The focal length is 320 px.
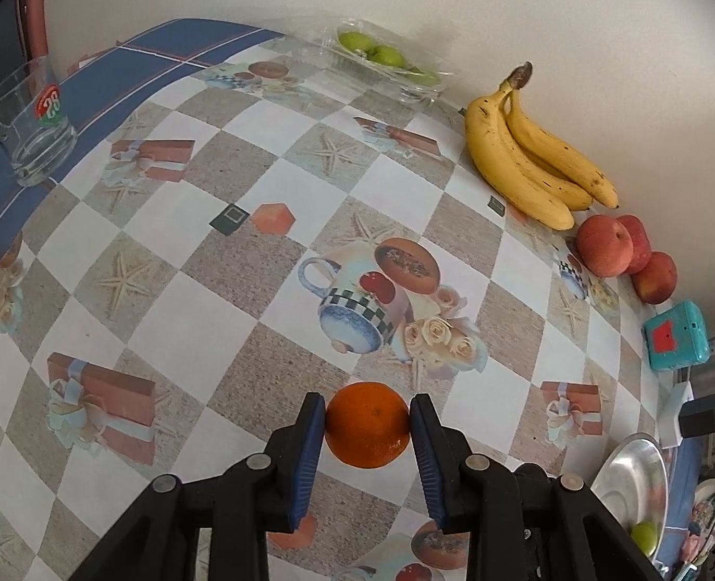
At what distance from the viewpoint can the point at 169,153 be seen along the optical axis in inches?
8.70

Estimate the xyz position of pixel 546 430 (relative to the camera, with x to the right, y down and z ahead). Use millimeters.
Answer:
(152, 109, 206)

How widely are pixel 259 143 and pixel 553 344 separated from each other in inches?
12.00

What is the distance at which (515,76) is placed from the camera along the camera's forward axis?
25.5 centimetres

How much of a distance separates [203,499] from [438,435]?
69mm

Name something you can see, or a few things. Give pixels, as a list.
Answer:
- glass mug [27,126]

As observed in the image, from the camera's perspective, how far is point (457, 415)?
19.5 centimetres

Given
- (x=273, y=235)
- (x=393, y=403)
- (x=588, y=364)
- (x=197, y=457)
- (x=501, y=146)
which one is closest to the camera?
(x=393, y=403)

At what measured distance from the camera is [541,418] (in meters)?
0.208

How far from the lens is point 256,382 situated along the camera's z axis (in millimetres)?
173

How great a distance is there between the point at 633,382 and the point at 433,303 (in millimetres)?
284

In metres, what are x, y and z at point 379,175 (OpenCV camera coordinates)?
(0.018, -0.098, 0.260)

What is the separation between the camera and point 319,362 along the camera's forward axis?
0.188 m

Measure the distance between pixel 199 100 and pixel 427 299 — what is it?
0.937 feet

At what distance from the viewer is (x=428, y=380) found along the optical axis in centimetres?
20.0

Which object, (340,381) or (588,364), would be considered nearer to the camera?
(340,381)

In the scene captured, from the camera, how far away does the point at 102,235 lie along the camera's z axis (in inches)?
7.11

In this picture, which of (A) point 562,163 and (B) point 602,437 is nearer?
(B) point 602,437
